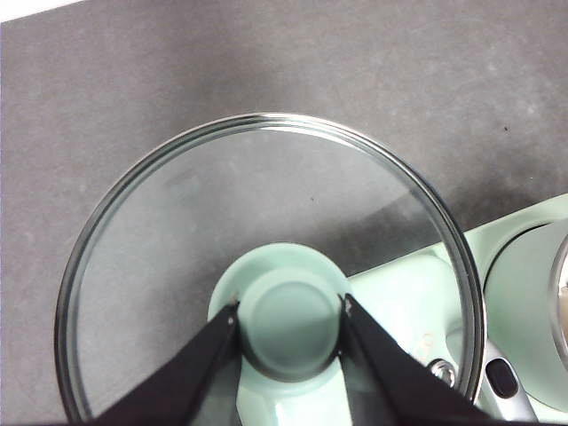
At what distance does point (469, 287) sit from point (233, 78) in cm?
34.4

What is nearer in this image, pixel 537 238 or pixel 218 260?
pixel 537 238

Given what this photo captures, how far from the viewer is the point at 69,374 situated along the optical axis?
0.143 m

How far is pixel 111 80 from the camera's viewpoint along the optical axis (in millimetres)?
419

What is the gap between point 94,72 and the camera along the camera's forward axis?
0.419 meters

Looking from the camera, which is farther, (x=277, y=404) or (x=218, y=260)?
(x=218, y=260)

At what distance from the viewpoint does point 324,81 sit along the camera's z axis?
0.435m

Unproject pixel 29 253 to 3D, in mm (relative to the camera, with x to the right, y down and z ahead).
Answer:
(-242, 37, 376)

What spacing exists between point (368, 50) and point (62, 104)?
0.326 m

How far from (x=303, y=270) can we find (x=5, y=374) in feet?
1.214

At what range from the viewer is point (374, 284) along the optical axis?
11.98 inches

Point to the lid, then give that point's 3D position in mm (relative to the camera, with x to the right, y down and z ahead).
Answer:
(267, 223), at (-23, 10, 397)

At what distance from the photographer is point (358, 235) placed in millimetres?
400

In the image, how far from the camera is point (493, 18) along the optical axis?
18.36 inches

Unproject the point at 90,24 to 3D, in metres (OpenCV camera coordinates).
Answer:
(-0.214, -0.202, 0.431)

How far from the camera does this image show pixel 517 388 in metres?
0.253

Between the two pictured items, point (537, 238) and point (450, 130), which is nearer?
point (537, 238)

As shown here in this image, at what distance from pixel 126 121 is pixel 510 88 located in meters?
0.413
